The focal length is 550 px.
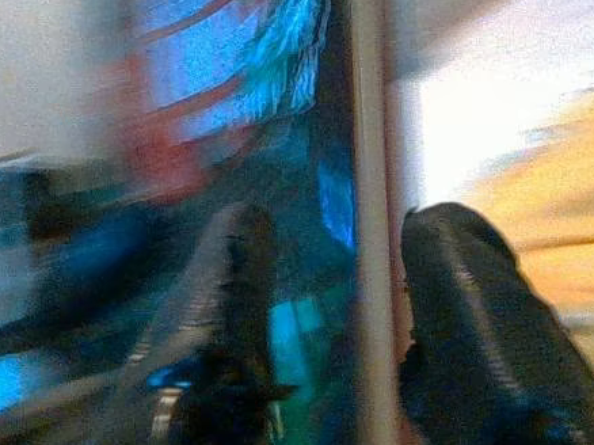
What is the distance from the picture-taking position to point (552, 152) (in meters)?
0.483

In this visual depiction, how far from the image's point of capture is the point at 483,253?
0.081 m

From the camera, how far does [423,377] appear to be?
0.248 feet

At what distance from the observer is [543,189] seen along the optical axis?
1.425 ft

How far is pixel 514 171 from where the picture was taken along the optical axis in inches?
19.89

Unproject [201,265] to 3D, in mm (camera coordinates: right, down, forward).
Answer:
(-13, 6, 77)

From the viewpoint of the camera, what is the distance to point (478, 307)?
7.0 centimetres

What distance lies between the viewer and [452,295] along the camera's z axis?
73 mm

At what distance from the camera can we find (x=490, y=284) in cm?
7.4

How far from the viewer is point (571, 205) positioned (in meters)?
0.399
